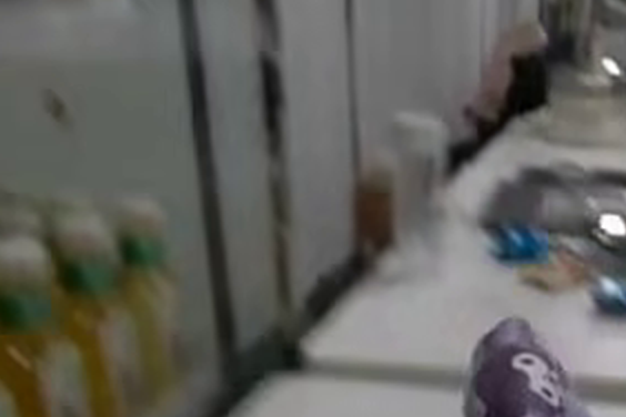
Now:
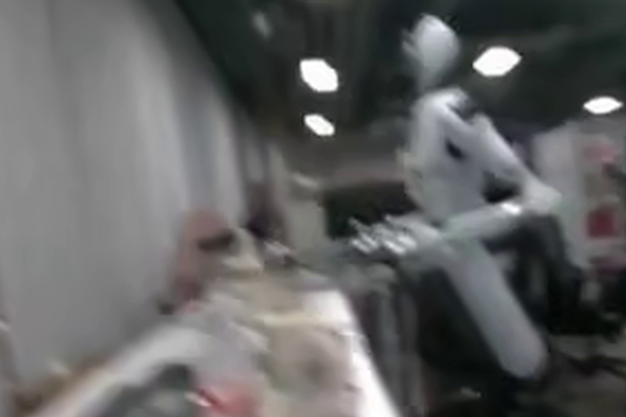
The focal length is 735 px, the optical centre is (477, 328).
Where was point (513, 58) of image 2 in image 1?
out of view
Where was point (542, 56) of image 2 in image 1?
out of view
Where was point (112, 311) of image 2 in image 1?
[429, 116]
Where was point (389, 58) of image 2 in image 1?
out of view
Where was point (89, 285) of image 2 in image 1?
[416, 88]
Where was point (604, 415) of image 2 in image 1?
out of view
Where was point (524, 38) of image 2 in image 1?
out of view
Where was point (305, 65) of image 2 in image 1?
out of view
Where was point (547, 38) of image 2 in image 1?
out of view
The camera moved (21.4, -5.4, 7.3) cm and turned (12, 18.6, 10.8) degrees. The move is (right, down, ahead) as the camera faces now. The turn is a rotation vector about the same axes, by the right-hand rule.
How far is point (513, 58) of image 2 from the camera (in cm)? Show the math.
Match in image 1: out of view, so can't triangulate
Depth ≈ 721.6 cm
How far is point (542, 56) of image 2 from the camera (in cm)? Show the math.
Match in image 1: out of view, so can't triangulate
Depth ≈ 718.0 cm
